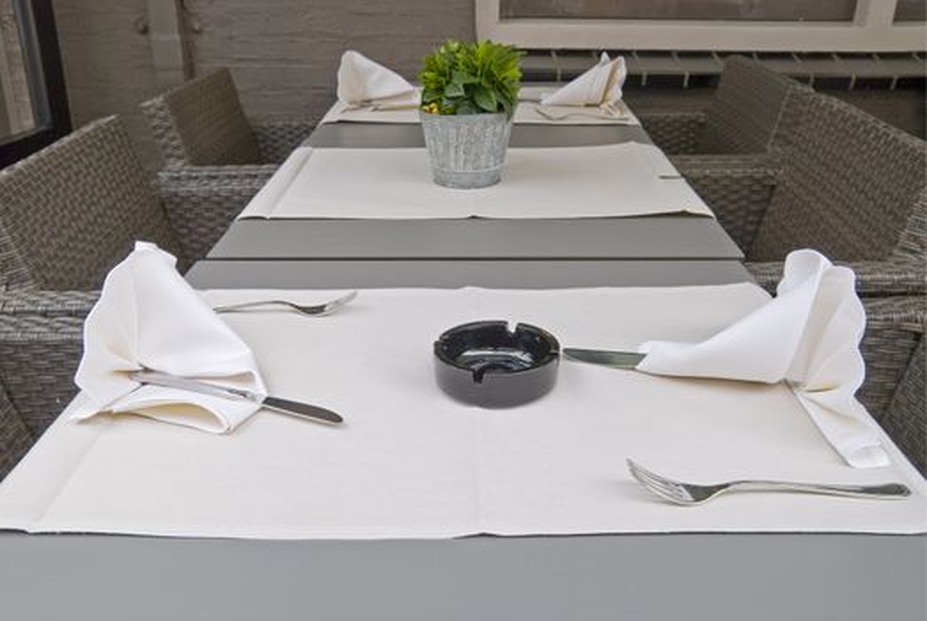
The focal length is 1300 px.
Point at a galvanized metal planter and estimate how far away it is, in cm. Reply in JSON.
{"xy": [467, 148], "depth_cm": 171.7}
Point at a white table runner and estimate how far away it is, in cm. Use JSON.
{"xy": [506, 199], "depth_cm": 171.4}
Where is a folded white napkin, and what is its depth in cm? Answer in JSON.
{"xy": [794, 353], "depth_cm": 113.8}
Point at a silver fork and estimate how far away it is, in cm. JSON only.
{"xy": [716, 488], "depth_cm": 100.2}
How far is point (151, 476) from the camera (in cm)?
102.6
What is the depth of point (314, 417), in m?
1.092
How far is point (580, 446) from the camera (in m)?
1.063
